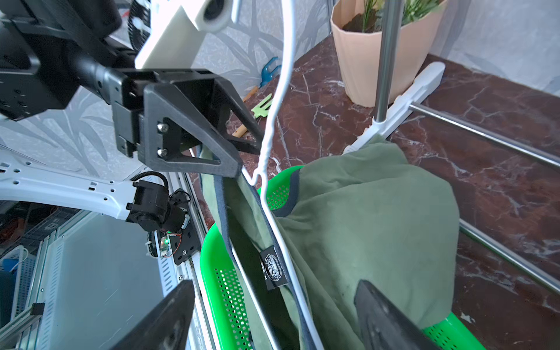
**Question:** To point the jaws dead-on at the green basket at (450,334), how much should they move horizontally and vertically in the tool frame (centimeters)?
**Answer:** right by 18.9 centimeters; down by 14.8 centimeters

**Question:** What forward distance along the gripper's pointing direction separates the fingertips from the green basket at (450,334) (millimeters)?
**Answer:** about 57 millimeters

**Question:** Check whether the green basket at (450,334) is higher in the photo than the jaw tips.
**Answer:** no

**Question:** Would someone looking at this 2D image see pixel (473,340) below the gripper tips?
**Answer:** yes

